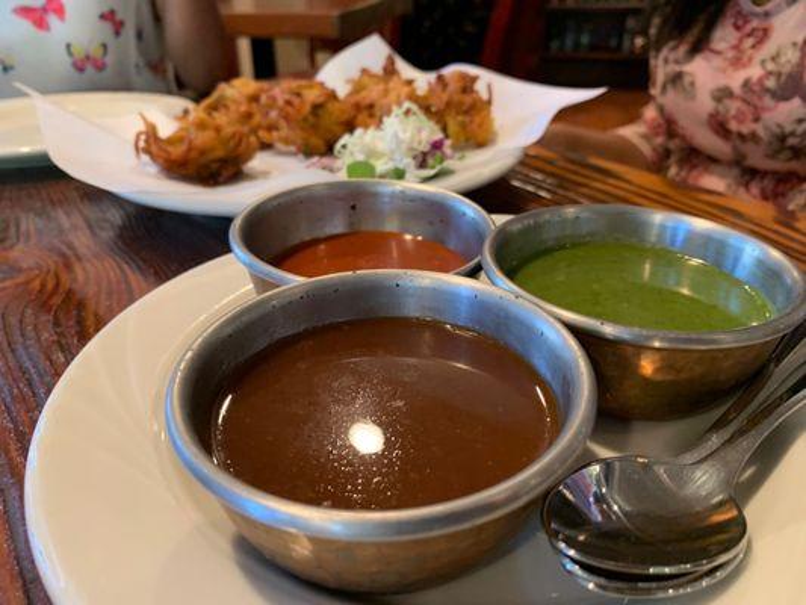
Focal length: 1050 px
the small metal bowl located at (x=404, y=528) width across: 9 centimeters.
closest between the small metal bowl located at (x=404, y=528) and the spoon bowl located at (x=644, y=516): The small metal bowl.
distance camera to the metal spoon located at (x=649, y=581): 22 centimeters.
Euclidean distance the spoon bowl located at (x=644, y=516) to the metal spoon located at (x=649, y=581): 2 centimeters.
